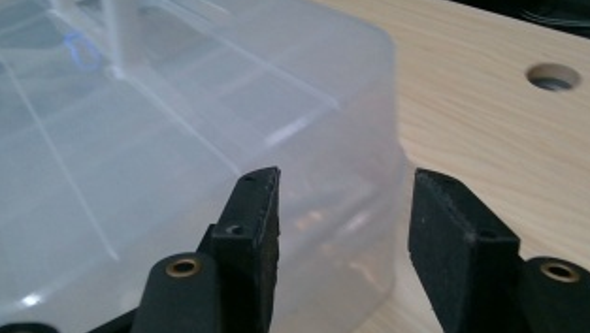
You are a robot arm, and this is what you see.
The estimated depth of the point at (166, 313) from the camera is 61 mm.
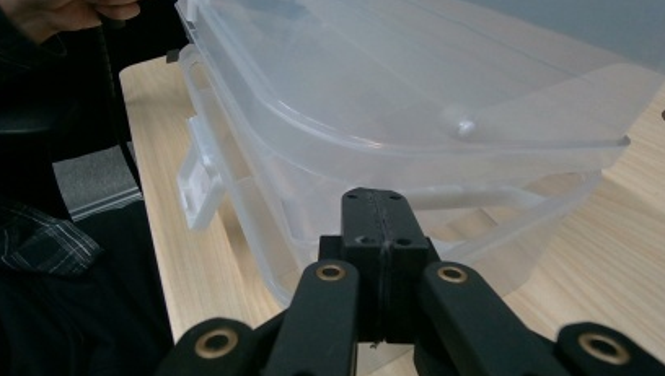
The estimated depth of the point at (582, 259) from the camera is 256 mm.
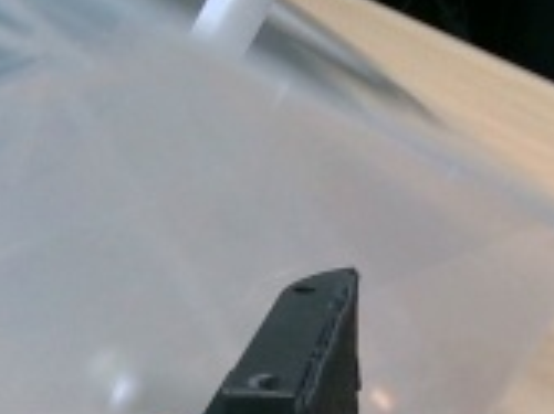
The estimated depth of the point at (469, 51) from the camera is 652 mm.
